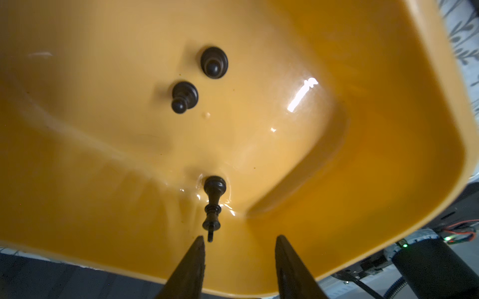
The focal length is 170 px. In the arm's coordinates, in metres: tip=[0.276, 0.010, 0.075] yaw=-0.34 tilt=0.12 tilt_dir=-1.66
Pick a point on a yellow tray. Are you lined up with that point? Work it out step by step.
Yellow tray: at (388, 129)
Where the gripper would land: (235, 171)
Offset right in the picture ≈ 0.088 m
Offset up in the picture ≈ 0.050 m
Picture right, in the arm's axes = (cos(yaw), sin(yaw)) = (cos(-0.34), sin(-0.34)) = (0.943, -0.333)
Picture up, in the arm's axes = (-sin(yaw), cos(yaw)) = (0.333, 0.943)
Move = offset right × picture right + offset up × picture up = 0.088 × (0.943, -0.333) + 0.050 × (0.333, 0.943) = (0.100, 0.018) m
Goal = tip + move = (0.276, 0.010) + (0.100, 0.018) = (0.376, 0.028) m
Distance to move = √(0.100² + 0.018²) = 0.102 m
Lined up (within 0.02 m)? 0.102 ≥ 0.02, so no
